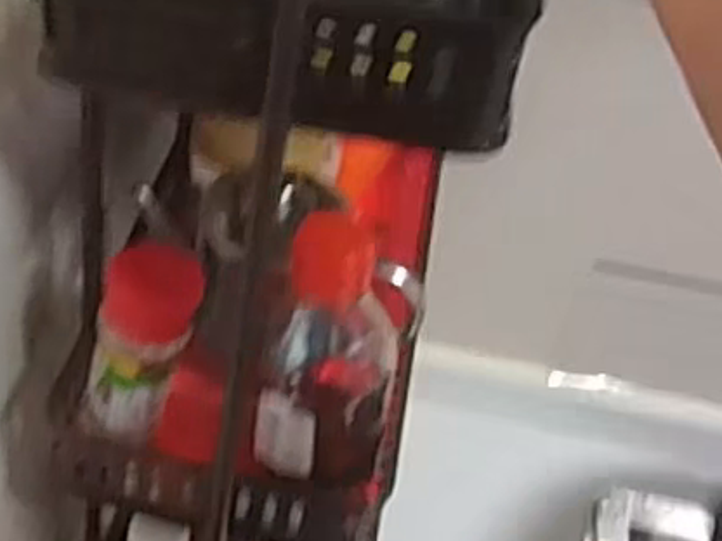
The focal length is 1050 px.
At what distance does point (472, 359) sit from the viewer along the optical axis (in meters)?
0.938

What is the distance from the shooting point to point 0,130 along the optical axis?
42.6 cm

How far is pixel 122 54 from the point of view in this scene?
36.7 centimetres

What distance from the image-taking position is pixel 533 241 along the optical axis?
917 millimetres

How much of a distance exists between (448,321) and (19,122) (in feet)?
1.818

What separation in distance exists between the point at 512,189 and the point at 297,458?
499 millimetres

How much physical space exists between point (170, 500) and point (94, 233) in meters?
0.127

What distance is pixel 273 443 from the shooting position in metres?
0.462

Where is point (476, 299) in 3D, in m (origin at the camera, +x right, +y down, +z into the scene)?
(0.096, 0.024, 0.935)

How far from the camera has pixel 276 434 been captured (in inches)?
18.01

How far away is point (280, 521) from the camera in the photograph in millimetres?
472

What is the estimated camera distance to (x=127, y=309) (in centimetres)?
43.3

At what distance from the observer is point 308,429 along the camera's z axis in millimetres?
447

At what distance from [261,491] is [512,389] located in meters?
0.484

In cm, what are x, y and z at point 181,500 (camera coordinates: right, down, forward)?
(-8.2, 10.3, 47.1)

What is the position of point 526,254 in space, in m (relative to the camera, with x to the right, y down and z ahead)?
(0.137, -0.015, 0.922)
